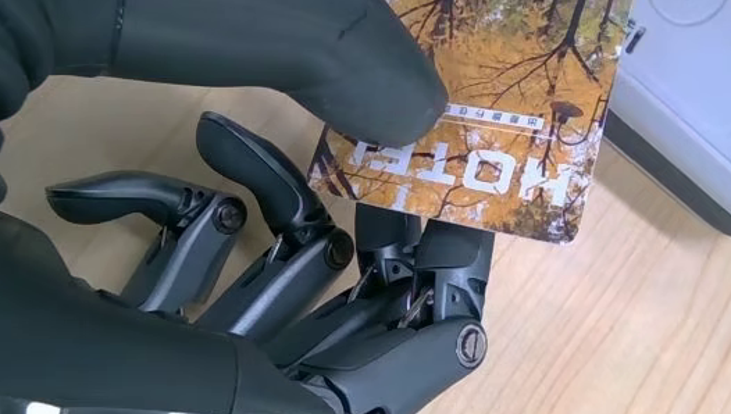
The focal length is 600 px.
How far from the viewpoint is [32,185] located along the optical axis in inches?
7.98

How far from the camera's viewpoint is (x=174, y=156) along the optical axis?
0.211 meters

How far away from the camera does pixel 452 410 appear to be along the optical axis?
0.701ft

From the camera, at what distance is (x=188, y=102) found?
0.700 feet
